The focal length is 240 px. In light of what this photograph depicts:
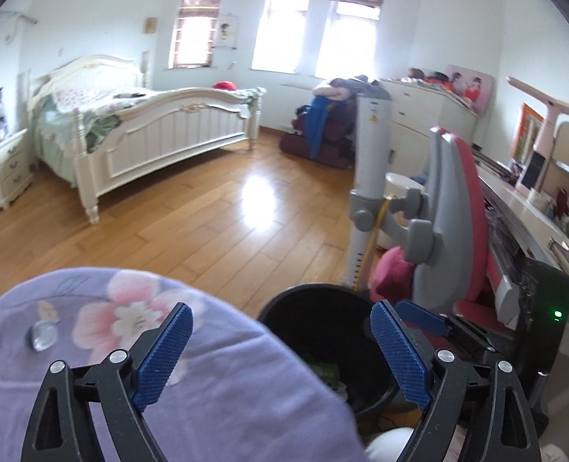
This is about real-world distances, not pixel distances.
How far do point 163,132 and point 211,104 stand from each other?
524 mm

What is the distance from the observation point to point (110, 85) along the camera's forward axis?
221.5 cm

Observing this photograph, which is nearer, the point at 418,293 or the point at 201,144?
the point at 418,293

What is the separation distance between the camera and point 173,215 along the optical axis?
134.9cm

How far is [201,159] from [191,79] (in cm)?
206.6

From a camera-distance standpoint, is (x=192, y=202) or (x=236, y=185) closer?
(x=192, y=202)

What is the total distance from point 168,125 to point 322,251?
1343 mm

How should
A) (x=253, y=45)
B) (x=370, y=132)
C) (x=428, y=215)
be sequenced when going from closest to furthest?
(x=370, y=132) → (x=428, y=215) → (x=253, y=45)

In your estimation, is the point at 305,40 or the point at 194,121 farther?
the point at 305,40

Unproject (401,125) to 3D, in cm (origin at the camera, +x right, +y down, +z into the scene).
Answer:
(104.2, -95.0, 183.0)

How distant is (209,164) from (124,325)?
208.0 cm

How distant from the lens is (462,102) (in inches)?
54.93

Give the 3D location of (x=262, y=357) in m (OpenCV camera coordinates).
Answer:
(-0.022, 0.125, 0.216)

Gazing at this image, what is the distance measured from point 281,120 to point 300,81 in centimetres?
64.5

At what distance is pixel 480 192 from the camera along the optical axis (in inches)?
11.86

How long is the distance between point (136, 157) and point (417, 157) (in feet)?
7.070

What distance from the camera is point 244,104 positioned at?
7.054 ft

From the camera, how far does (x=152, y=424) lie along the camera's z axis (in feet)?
0.454

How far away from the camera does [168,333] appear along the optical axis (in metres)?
0.081

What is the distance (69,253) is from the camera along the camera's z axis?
91.4 centimetres

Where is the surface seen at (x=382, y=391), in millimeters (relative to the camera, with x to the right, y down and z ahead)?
(181, 289, 345)

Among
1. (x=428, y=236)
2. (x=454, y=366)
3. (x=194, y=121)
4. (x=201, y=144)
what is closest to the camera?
(x=454, y=366)

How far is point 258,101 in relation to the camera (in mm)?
2296
